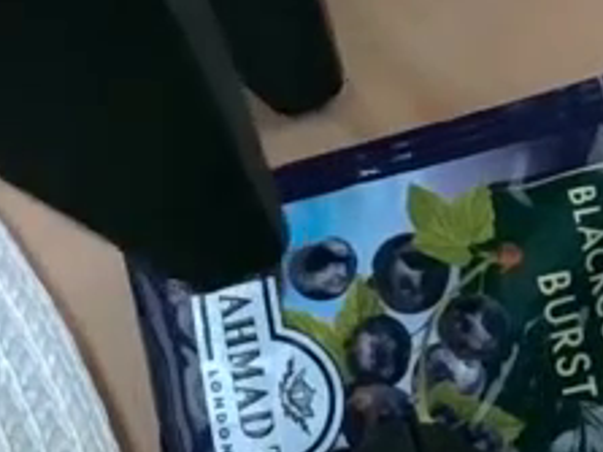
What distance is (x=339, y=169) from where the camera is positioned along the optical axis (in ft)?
0.349

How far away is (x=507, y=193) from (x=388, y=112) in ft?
0.060

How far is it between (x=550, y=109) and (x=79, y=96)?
54 millimetres

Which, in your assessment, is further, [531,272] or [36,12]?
[531,272]

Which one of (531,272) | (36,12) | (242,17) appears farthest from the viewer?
(242,17)

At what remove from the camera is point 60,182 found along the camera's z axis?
77mm

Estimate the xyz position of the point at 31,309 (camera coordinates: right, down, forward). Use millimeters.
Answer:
(-34, 11, 113)

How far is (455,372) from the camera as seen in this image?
94 millimetres

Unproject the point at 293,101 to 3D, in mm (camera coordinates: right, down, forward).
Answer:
(-1, -16, 115)

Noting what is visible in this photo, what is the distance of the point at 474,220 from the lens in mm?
99

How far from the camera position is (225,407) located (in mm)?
100

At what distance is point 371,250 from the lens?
0.334 feet

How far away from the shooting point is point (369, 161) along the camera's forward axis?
0.106 meters

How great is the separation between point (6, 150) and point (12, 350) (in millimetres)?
45

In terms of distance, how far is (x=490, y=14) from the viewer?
109mm

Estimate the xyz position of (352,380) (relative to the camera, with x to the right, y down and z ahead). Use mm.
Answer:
(6, 17, 97)

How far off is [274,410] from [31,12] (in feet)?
0.166

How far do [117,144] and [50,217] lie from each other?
4.7cm

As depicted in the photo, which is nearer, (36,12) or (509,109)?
(36,12)

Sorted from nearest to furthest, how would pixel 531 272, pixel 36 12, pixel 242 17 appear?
pixel 36 12, pixel 531 272, pixel 242 17

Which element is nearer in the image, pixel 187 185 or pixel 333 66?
pixel 187 185

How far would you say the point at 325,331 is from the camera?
3.93 inches
